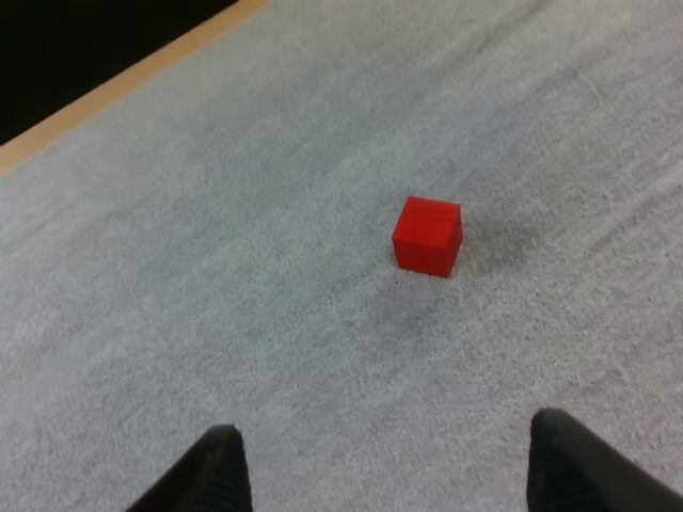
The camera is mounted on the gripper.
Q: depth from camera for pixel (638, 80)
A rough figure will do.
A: Its depth is about 53 cm.
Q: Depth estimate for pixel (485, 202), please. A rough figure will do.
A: Around 50 cm.
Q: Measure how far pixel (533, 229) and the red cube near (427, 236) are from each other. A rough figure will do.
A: I'd say 9 cm.
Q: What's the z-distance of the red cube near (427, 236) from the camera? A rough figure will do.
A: Looks like 44 cm.
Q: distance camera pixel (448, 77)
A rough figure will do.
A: Depth: 58 cm.
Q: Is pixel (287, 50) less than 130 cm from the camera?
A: Yes.
